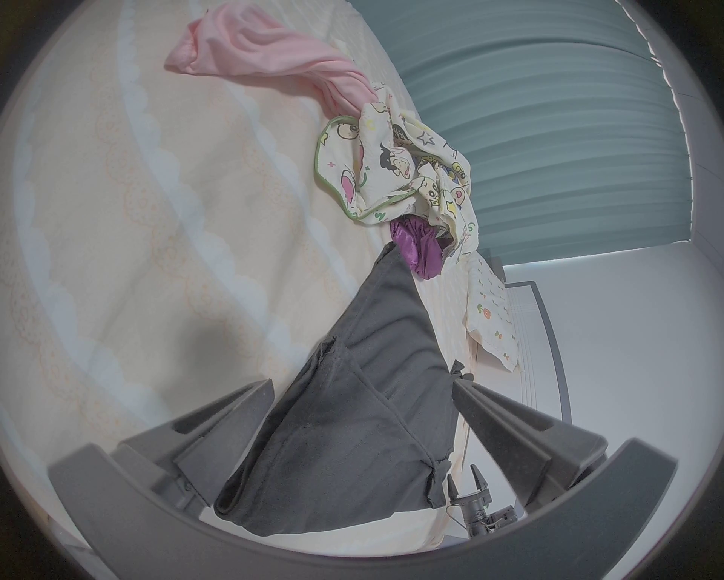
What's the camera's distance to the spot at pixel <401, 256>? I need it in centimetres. Estimated at 23.0 centimeters.
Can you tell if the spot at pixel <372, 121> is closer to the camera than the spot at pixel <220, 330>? no
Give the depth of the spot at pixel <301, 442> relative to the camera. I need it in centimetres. Around 10.5 centimeters.
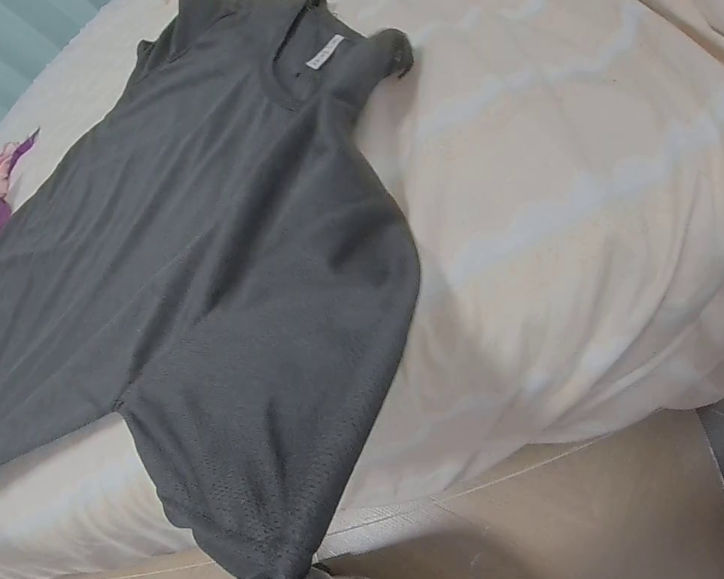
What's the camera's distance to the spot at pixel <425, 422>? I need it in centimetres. Estimated at 19.4 centimeters.
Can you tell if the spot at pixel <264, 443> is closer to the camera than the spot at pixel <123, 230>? yes
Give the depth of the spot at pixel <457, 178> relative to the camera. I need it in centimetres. Around 18.9 centimeters.
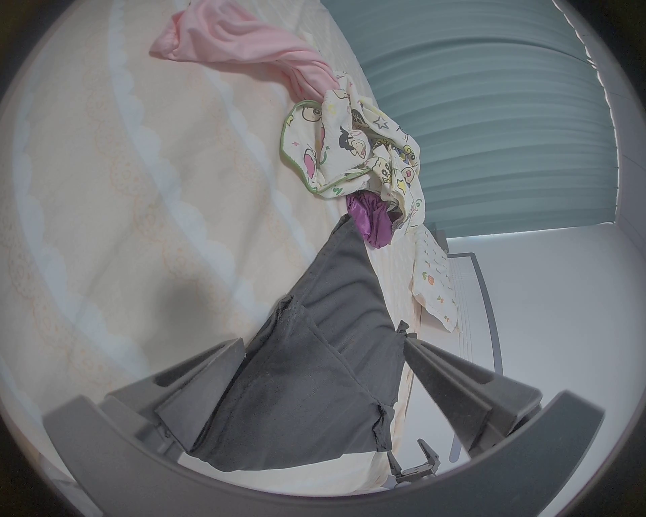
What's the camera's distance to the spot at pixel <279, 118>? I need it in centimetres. Estimated at 15.0 centimeters.
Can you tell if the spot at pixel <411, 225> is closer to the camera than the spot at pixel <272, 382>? no
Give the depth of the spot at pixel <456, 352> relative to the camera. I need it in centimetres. Around 65.3 centimeters.
